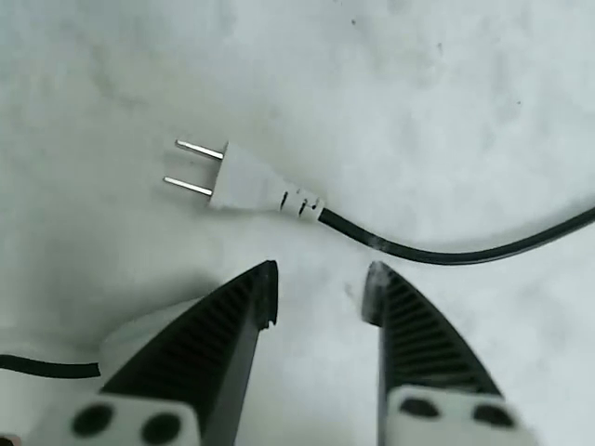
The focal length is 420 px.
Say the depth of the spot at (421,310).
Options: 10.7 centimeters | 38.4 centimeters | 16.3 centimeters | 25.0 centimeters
10.7 centimeters
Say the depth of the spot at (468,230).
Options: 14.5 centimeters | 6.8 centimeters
14.5 centimeters
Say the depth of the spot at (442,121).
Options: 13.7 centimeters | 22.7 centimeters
13.7 centimeters
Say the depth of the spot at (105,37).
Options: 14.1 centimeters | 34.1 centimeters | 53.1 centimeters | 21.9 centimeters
14.1 centimeters
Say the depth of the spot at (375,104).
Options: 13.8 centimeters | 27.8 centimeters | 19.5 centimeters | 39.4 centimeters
13.8 centimeters
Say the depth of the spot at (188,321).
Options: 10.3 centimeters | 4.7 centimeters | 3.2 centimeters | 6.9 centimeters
10.3 centimeters
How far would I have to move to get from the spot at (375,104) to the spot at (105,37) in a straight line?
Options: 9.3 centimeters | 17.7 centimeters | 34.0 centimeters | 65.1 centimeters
9.3 centimeters
